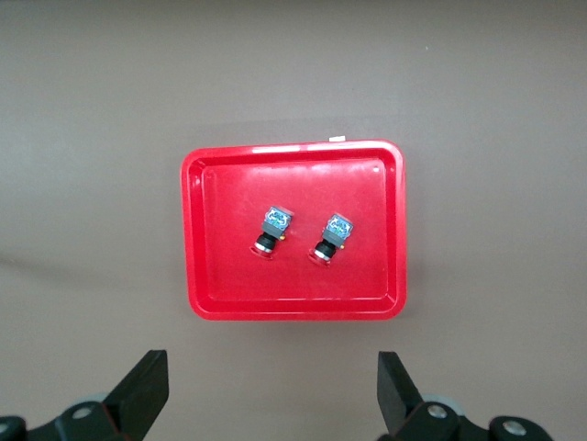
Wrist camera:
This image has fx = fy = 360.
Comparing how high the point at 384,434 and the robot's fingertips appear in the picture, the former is lower.
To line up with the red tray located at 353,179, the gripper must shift right.
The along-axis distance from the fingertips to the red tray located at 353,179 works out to 39 cm.
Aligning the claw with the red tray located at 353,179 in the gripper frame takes 10 cm right and 10 cm up.
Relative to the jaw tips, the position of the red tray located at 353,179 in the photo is higher.
